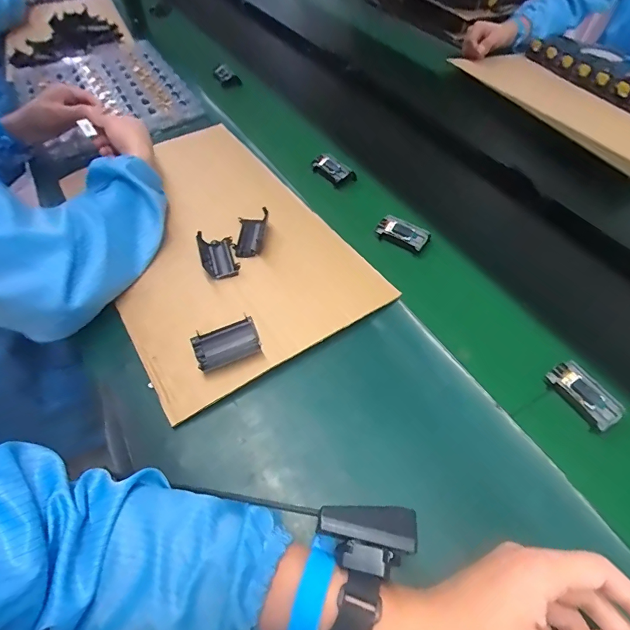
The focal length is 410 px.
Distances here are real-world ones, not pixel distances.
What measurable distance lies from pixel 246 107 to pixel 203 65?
137 mm

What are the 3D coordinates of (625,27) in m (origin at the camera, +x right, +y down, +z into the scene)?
(0.832, -0.771, 1.089)

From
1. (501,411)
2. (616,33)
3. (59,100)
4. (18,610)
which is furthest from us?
(616,33)

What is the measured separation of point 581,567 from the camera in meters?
0.25

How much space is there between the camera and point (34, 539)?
251mm

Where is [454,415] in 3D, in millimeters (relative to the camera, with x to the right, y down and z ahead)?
(142, 102, 411)

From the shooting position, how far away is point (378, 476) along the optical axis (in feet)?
1.29

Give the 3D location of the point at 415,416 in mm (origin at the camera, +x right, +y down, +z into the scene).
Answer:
(104, 104, 418)

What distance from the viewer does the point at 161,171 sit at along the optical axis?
62.6 cm

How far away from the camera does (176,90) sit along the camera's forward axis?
86.9cm

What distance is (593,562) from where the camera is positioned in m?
0.26

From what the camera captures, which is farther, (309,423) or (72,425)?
(72,425)

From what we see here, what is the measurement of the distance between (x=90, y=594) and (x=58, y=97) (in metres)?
0.70

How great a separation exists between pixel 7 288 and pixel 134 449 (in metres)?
0.21

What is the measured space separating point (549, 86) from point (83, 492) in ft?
4.28

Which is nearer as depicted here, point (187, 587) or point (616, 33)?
point (187, 587)

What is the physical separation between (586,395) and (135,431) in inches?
18.19

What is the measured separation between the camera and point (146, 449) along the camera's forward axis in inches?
16.22

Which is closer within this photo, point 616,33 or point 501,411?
point 501,411

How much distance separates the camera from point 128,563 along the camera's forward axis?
0.28 meters

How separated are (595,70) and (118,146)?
963mm

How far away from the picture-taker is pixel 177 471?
0.40 meters

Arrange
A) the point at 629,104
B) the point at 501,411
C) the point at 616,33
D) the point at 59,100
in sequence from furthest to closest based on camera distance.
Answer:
the point at 616,33 > the point at 629,104 > the point at 59,100 > the point at 501,411
